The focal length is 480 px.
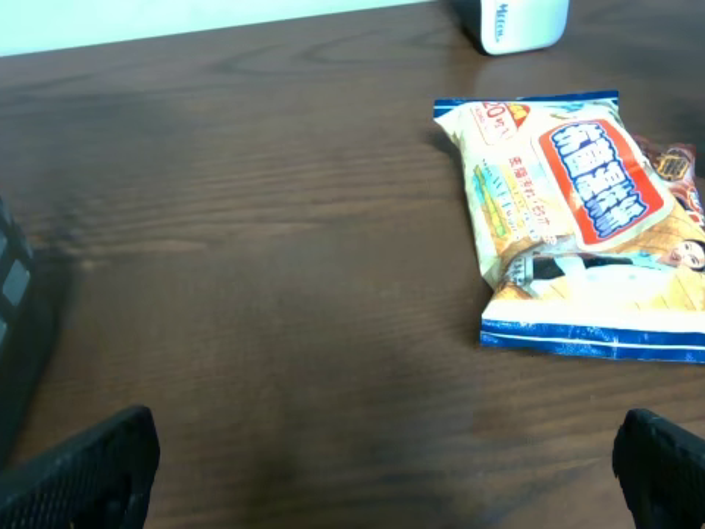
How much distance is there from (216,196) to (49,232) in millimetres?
112

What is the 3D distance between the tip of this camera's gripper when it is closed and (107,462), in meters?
0.05

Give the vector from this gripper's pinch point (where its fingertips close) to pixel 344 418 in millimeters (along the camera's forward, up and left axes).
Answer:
(132, -39, 9)

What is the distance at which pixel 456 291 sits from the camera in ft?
0.89

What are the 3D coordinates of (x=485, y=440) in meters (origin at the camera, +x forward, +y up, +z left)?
(0.214, -0.080, -0.061)

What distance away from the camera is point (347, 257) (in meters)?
0.29

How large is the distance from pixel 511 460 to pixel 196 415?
14.9cm

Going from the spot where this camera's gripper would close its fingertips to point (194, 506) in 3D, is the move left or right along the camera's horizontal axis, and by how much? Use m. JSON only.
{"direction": "left", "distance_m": 0.072}

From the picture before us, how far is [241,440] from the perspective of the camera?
22.4 centimetres

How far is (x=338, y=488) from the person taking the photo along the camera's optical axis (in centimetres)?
20.6

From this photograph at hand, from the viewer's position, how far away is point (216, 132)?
396 mm

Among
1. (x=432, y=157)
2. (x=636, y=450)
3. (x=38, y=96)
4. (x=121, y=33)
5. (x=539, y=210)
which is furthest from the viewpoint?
(x=121, y=33)

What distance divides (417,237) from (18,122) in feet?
1.21

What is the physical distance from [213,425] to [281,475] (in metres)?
0.04

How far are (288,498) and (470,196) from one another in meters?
0.20

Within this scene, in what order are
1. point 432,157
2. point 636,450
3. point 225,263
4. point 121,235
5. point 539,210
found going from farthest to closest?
point 432,157
point 121,235
point 225,263
point 539,210
point 636,450

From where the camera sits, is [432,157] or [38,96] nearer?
[432,157]

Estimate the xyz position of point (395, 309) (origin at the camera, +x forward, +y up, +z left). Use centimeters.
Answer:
(26.6, -2.5, -2.5)

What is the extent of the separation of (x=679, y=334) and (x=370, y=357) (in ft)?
0.47

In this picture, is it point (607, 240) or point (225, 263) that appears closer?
point (607, 240)

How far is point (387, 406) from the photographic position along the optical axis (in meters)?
0.23

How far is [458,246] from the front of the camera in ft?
0.96

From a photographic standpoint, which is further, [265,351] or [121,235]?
[121,235]

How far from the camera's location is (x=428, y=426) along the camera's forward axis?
0.723ft

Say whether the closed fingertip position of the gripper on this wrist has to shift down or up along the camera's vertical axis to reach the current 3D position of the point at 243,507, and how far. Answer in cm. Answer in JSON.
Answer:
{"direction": "down", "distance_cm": 7.0}

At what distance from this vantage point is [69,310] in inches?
11.18

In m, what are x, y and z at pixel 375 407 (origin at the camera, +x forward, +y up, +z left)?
(0.229, -0.069, -0.011)
